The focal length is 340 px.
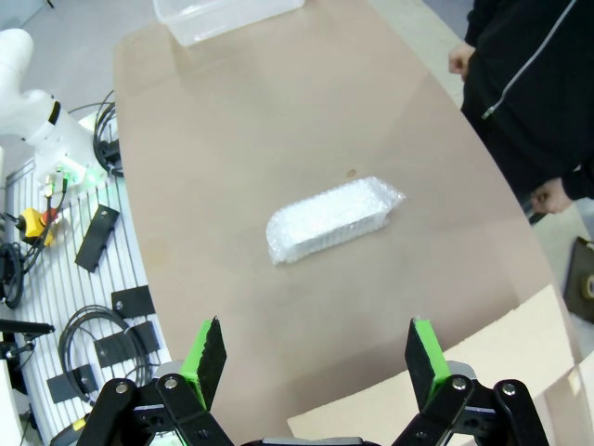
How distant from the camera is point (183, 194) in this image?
0.52 metres

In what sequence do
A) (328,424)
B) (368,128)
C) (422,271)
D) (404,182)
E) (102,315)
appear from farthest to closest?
(102,315) > (368,128) > (404,182) > (422,271) > (328,424)

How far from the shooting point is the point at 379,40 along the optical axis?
0.59 m

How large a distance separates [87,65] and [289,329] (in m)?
2.46

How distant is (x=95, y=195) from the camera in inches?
27.80

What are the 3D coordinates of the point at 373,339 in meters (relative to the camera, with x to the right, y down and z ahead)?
(0.104, 0.149, 0.436)

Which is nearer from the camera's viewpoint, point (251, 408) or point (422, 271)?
point (251, 408)

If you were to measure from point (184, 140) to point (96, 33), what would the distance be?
2453mm

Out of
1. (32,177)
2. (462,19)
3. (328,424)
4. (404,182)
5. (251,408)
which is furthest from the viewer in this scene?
(462,19)

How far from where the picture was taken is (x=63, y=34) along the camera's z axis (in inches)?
82.30

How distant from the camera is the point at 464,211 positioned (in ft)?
1.57

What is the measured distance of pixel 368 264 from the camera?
468 mm

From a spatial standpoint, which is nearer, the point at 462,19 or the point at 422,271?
the point at 422,271

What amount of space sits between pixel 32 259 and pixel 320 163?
2.316ft

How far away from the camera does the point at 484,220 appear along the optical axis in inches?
18.53

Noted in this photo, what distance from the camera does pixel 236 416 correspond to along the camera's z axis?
16.46 inches

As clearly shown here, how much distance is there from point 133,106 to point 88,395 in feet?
2.00

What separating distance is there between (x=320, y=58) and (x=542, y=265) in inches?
21.31

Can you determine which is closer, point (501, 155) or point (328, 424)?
point (328, 424)

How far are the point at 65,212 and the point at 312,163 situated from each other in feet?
2.09

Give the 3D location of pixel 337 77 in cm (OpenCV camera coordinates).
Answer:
(7.3, -27.8, 56.9)

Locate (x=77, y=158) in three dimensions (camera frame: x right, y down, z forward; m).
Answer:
(-0.521, -0.171, 0.668)

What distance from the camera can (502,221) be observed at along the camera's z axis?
468 mm
